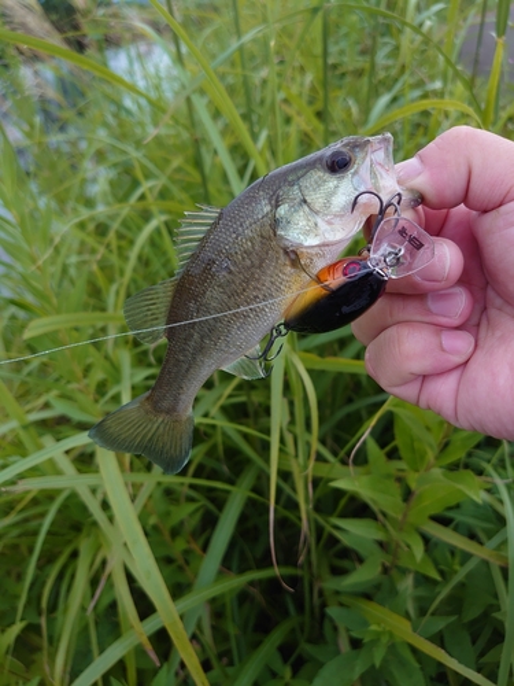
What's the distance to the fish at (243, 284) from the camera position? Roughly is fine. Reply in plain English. 22 centimetres.
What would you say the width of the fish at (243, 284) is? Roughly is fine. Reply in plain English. I'd estimate 5 centimetres.
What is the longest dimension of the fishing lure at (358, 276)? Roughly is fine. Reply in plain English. 7 centimetres end to end.
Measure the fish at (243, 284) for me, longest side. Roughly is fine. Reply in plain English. Probably 14 centimetres.
